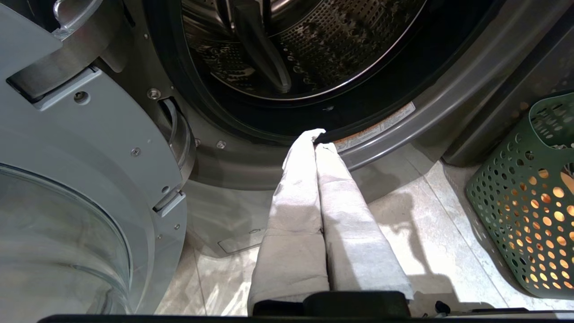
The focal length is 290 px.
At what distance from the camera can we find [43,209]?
0.598 ft

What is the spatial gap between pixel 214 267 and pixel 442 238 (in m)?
0.579

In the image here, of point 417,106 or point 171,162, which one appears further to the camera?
point 417,106

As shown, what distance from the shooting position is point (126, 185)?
22.8cm

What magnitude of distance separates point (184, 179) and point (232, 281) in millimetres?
479

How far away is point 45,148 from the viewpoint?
0.165 m

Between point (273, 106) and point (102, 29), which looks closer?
point (102, 29)

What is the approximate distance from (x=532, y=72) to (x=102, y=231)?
708 mm

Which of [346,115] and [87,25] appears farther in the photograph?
[346,115]

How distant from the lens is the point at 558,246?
54.6 centimetres

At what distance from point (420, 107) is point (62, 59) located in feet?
1.664

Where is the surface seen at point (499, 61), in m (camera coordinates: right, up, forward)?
(0.329, 0.161, 0.453)

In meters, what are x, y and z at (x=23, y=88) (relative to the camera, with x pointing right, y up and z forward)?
(-0.136, 0.039, 0.148)

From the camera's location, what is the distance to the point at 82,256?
0.212 meters

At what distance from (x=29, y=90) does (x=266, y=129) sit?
28.1cm

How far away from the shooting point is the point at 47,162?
0.557 ft

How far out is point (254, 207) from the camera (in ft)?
1.692

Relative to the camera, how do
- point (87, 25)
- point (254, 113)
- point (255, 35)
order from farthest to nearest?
point (255, 35)
point (254, 113)
point (87, 25)

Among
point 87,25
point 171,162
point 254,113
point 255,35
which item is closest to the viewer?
point 87,25

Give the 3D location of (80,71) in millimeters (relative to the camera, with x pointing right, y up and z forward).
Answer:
(-122, 55, 170)

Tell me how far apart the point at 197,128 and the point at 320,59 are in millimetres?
431

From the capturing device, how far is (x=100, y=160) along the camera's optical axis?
0.199 meters

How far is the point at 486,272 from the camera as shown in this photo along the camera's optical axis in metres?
0.701
